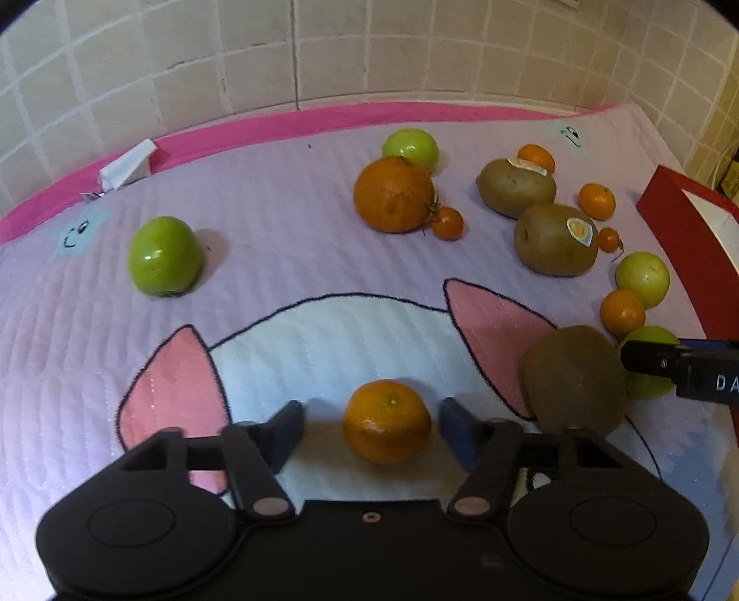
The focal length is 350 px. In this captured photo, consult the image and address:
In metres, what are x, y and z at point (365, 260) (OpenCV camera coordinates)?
(-0.004, -0.041, 0.220)

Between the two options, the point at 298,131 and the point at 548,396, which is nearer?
the point at 548,396

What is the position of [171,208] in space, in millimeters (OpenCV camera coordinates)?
(-166, -96, 240)

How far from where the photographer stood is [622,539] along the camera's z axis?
0.134 feet

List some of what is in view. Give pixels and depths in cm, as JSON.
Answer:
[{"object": "small mandarin", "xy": [387, 422], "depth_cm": 14.0}, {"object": "lilac mat", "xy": [287, 222], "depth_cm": 23.7}, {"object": "white folded paper", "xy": [127, 166], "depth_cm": 24.2}, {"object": "plain kiwi", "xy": [575, 379], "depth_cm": 14.5}]

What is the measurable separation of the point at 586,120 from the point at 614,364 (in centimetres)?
42.6

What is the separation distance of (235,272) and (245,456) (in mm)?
157

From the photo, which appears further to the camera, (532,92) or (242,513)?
(532,92)

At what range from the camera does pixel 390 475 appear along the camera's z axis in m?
0.150

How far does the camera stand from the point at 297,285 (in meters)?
0.205

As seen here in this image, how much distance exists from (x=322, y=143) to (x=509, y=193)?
0.573 feet

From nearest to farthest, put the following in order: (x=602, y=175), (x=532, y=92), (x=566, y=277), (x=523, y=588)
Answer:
(x=523, y=588), (x=566, y=277), (x=602, y=175), (x=532, y=92)

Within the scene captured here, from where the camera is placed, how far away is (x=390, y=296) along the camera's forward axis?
0.206m

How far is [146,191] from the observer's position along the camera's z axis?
25.0 cm

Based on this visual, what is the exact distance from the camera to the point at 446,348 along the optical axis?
0.621ft

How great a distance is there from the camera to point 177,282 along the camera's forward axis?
18.6 centimetres

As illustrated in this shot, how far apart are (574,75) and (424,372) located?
0.521 metres

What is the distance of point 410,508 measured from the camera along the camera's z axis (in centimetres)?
6.1
